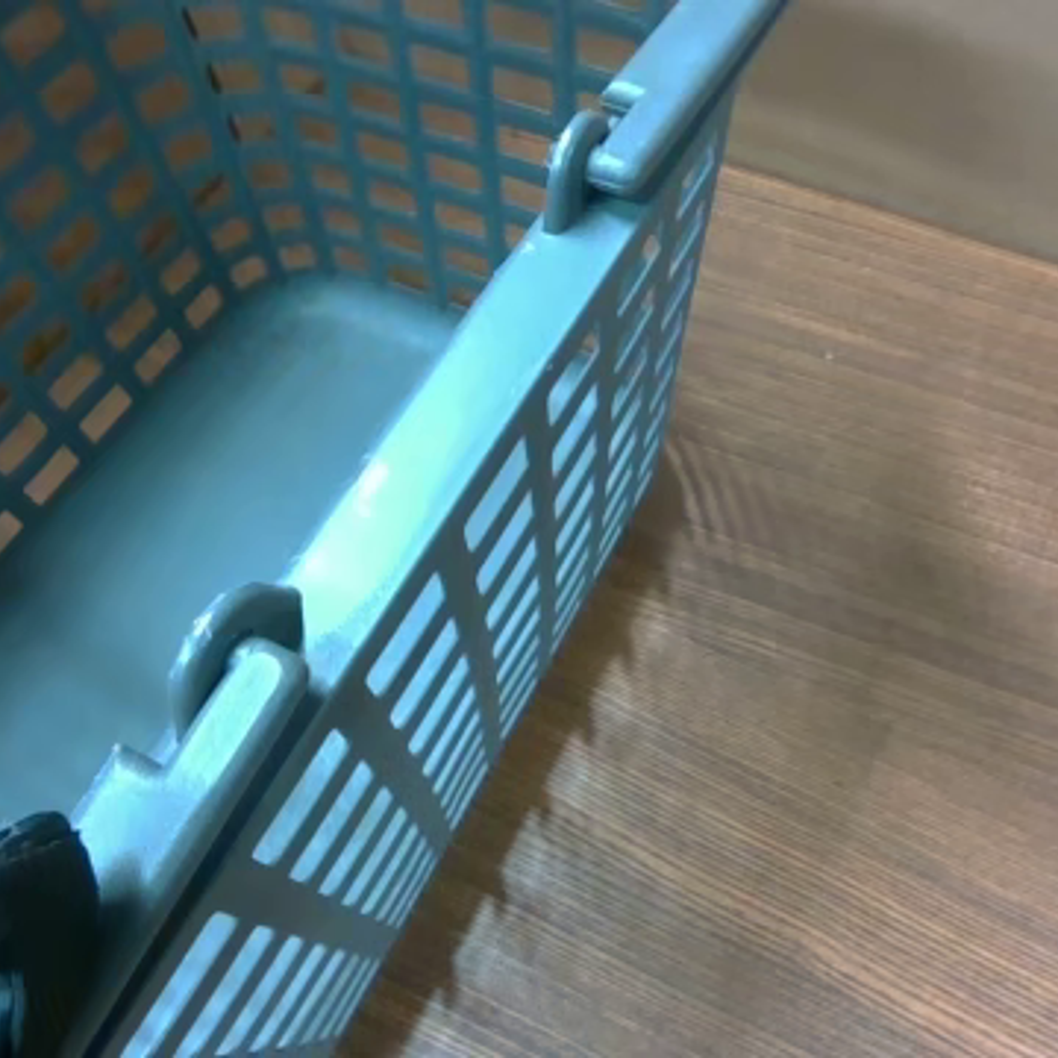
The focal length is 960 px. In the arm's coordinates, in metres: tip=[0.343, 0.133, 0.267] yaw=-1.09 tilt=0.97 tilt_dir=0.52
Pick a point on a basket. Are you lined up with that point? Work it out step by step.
Basket: at (166, 295)
Going straight down, the gripper lands at: (632, 1010)
Offset right in the image ≈ -0.213 m
Offset up in the image ≈ 0.295 m
Image right, in the arm's axes = (cos(yaw), sin(yaw)) = (cos(-1.09), sin(-1.09)) = (0.462, -0.887)
Image up, in the arm's axes = (-sin(yaw), cos(yaw)) = (0.887, 0.462)
Move = offset right × image right + offset up × image up = -0.213 × (0.462, -0.887) + 0.295 × (0.887, 0.462) = (0.163, 0.325) m
New position = tip + move = (0.343, 0.133) + (0.163, 0.325) = (0.506, 0.458) m
Length of the move = √(0.163² + 0.325²) = 0.364 m
Lined up (within 0.02 m)? 0.364 ≥ 0.02, so no
